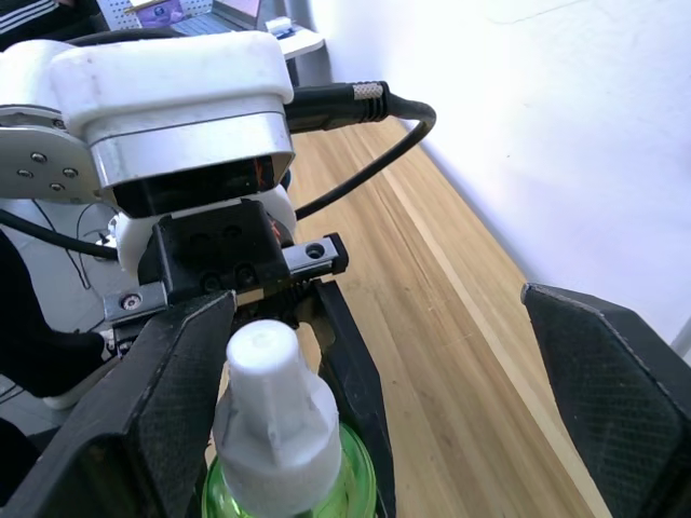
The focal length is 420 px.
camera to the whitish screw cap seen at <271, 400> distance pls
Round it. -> 7 centimeters.
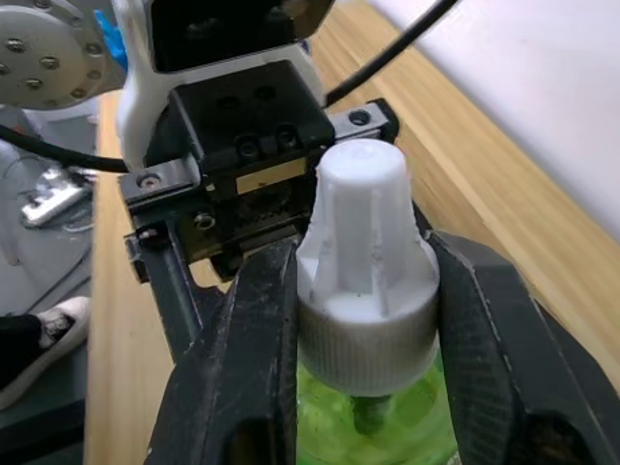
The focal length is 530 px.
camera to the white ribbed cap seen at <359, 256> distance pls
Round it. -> 8 centimeters.
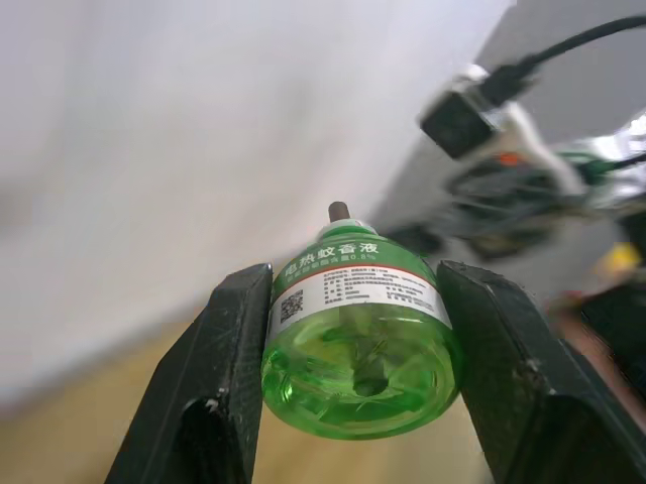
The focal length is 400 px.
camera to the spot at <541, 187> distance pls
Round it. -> 21 centimeters.
